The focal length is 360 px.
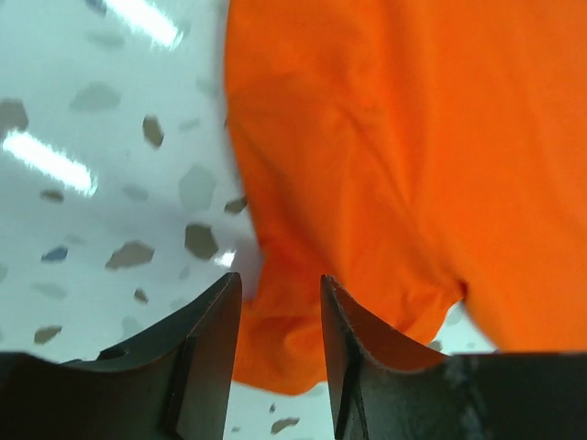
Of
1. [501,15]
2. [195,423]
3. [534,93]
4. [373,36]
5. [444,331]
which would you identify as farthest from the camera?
[444,331]

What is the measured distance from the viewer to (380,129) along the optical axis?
0.617 ft

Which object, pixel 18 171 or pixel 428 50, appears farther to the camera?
pixel 428 50

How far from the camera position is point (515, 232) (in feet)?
0.83

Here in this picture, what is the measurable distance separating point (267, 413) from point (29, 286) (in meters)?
0.15

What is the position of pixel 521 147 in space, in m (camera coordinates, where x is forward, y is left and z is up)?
(0.236, -0.148, 0.051)

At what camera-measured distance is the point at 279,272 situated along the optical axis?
0.19 metres

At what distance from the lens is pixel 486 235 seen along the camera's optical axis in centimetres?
24.3

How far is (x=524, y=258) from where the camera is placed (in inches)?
10.38

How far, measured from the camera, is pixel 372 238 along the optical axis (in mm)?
212

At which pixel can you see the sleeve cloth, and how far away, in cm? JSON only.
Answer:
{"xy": [385, 165], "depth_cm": 19.7}

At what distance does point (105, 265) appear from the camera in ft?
0.56

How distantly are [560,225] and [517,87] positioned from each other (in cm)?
11.7

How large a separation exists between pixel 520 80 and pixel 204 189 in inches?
8.03

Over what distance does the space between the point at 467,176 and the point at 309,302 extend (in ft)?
0.42

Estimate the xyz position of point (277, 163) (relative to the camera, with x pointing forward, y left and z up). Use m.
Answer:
(0.173, 0.011, 0.029)

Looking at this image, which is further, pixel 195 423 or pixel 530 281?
pixel 530 281

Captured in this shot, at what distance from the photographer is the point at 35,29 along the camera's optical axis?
0.14 metres
